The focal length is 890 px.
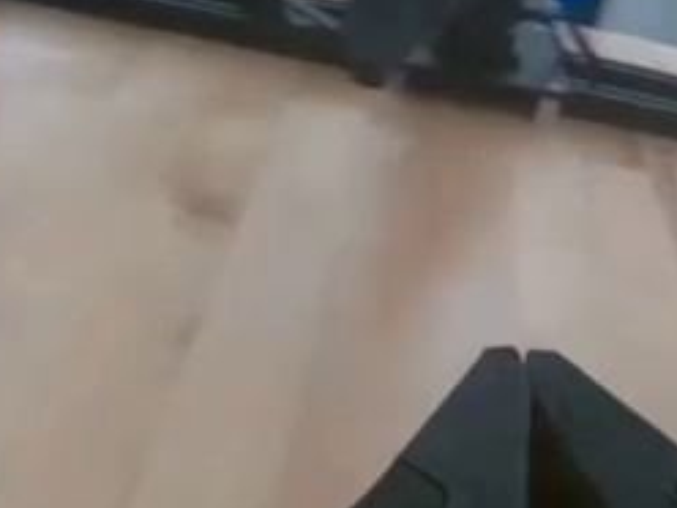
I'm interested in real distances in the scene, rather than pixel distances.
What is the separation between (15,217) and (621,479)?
0.386 metres

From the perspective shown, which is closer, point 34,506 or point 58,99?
point 34,506

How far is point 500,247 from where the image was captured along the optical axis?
45.7 centimetres

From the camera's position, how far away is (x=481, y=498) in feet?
0.221

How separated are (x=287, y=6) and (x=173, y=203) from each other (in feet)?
0.694

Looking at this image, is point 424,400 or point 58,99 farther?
point 58,99

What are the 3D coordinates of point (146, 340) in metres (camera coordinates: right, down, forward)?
(-0.075, 0.034, 0.364)

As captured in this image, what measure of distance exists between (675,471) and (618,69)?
2.006 feet

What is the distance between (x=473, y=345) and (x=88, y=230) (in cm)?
18.1

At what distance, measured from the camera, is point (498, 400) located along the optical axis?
0.087 m

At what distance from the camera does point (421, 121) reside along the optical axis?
1.837ft

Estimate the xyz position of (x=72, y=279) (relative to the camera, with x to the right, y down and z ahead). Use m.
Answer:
(-0.110, 0.011, 0.387)

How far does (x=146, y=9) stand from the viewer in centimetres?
60.0

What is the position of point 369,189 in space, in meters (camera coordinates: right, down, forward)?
(0.018, -0.035, 0.482)

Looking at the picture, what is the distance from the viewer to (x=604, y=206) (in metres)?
0.509

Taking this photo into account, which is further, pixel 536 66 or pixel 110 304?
pixel 536 66

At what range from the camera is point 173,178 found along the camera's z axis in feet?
1.518

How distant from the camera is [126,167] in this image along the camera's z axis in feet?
1.519

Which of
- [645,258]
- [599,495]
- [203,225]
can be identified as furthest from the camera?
[645,258]

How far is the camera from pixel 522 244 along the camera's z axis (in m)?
0.462

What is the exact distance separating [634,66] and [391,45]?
1.601 feet

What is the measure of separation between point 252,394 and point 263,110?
0.235m

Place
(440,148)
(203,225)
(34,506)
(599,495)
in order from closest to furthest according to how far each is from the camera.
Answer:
(599,495)
(34,506)
(203,225)
(440,148)
